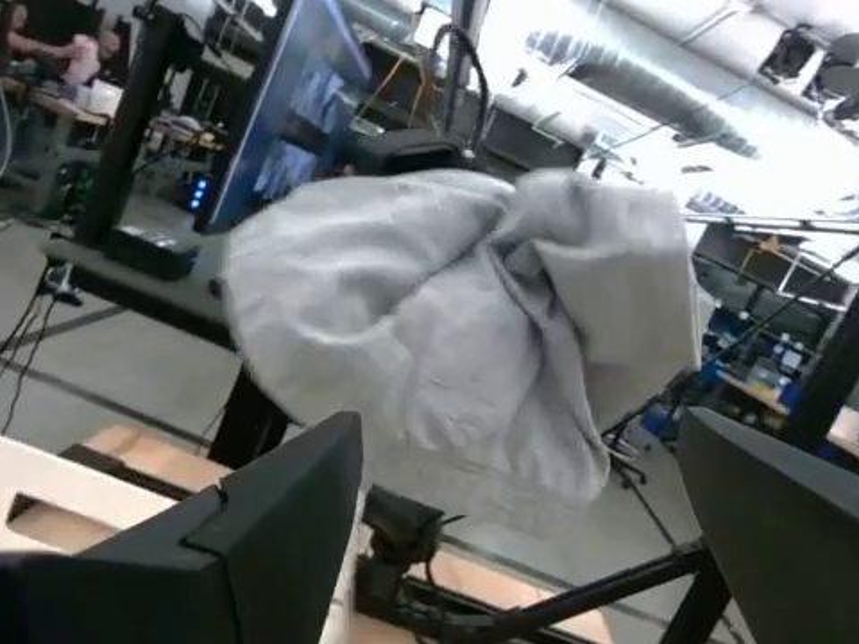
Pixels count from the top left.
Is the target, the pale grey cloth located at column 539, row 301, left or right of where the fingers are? right
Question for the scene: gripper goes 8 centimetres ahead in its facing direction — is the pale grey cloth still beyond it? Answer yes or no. Yes
